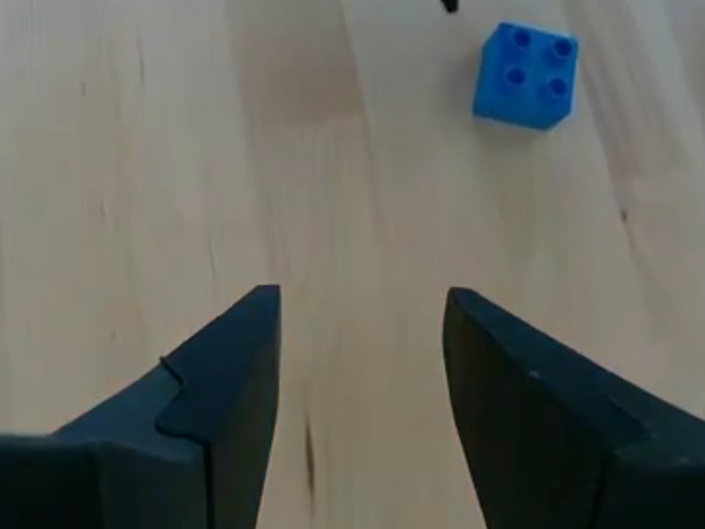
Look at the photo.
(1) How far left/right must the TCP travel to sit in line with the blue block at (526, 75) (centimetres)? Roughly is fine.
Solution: 8 to the right
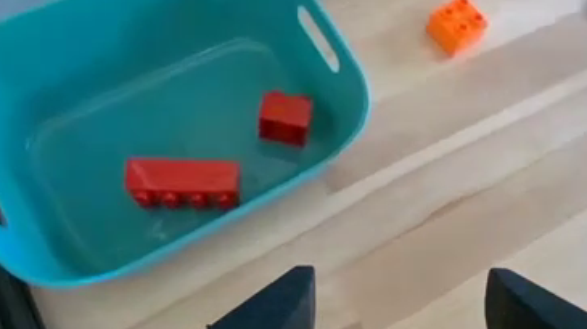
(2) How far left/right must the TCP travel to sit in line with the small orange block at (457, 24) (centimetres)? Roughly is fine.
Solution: 7 to the right
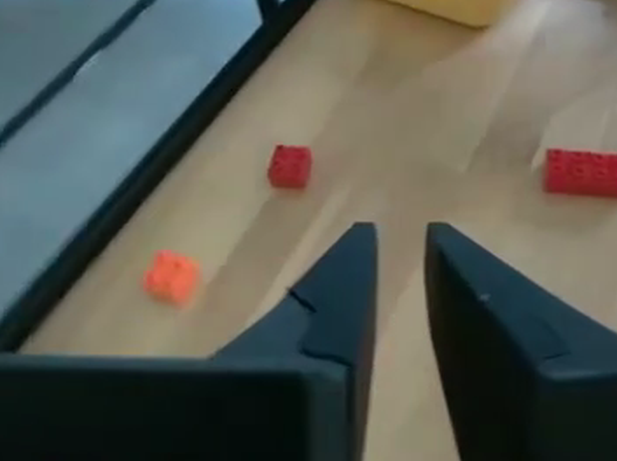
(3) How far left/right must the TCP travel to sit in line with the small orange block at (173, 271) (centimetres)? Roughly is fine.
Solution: 14 to the left
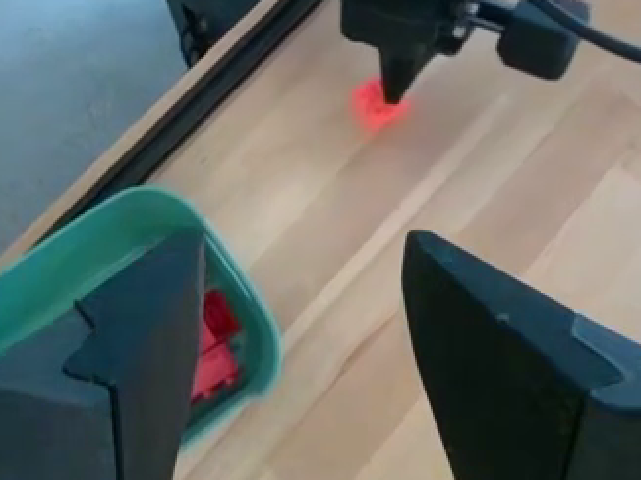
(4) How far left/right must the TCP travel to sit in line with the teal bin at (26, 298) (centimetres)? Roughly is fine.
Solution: 16 to the left
